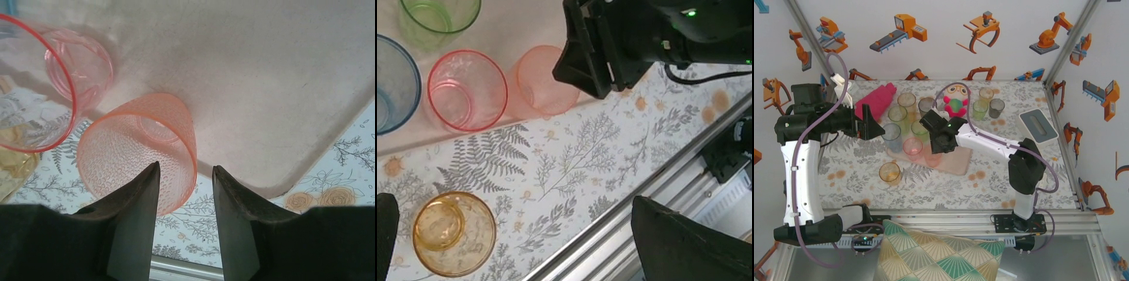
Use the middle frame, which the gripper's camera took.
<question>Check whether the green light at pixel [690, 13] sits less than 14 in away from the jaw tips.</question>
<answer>Yes</answer>
